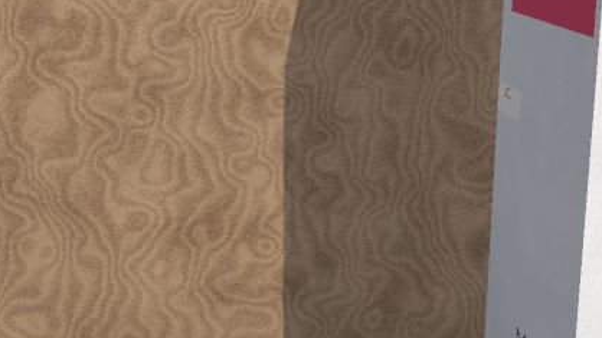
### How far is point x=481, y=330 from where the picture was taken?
457 millimeters

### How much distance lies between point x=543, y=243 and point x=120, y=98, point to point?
215 millimeters

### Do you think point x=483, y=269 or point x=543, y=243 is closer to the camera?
point x=543, y=243

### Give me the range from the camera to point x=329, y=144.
422 millimeters

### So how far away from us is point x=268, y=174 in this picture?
422 millimeters

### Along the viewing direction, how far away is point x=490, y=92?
425 millimeters

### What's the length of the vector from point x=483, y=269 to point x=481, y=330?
30 millimeters

